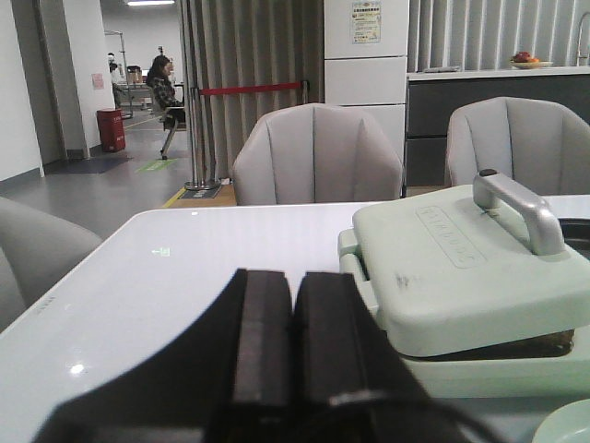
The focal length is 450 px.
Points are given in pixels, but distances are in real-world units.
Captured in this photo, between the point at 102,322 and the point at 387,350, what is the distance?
0.523 meters

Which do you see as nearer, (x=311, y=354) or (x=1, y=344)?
(x=311, y=354)

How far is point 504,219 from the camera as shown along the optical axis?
436 mm

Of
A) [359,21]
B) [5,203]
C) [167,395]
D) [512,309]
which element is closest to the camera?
[167,395]

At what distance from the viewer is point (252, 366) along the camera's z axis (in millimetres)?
78

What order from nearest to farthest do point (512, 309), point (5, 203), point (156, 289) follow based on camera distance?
point (512, 309)
point (156, 289)
point (5, 203)

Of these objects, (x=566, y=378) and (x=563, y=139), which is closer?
(x=566, y=378)

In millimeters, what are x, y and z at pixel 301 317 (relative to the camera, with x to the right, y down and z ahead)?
(1, 24, 93)

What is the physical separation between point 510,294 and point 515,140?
47.22 inches

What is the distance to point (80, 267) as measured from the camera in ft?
2.247

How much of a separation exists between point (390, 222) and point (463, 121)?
975 millimetres

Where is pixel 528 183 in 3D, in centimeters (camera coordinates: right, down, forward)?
(70.4, -5.4, 137.9)

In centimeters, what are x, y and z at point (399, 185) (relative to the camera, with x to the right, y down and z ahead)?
(29.5, -4.5, 128.7)

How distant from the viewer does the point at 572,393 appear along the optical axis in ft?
1.153

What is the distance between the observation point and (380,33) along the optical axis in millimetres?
3212

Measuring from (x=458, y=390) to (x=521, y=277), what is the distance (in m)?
0.099

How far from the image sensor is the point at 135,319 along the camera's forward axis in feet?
1.757

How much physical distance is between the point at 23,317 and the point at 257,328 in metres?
0.575

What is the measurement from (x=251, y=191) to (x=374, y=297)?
96.1cm

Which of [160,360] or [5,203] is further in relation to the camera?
[5,203]

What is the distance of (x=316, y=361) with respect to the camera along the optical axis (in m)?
0.077

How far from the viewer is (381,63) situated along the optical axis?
3275mm

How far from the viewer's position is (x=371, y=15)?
10.416ft
